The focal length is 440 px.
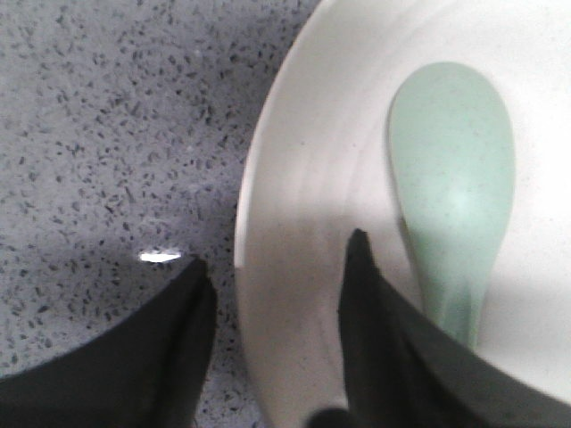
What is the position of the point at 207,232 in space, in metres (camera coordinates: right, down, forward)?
(-0.026, 0.012, 0.143)

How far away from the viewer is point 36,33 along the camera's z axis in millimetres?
142

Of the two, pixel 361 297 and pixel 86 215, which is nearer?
pixel 361 297

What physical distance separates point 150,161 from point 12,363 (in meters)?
0.079

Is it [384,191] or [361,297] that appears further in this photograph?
[384,191]

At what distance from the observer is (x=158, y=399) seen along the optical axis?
0.077 m

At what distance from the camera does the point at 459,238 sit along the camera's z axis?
5.13 inches

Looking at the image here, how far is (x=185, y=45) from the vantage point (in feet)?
0.467

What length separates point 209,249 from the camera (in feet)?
0.468

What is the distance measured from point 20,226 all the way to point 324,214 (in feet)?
0.320

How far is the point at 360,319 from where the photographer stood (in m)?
0.104

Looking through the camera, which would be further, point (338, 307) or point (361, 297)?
point (338, 307)

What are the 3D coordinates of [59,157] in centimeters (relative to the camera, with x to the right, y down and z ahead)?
(-7.3, -1.2, 14.2)

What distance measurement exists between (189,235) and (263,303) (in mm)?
37

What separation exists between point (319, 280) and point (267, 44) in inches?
3.06

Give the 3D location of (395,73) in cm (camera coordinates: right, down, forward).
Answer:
(3.4, -3.7, 13.5)

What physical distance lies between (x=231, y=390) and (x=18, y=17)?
0.139 m

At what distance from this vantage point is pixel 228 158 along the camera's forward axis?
0.469 ft

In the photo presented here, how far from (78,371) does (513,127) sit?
13.4 cm

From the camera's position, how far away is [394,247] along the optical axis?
0.140 m

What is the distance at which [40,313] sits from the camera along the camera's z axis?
14.2 cm
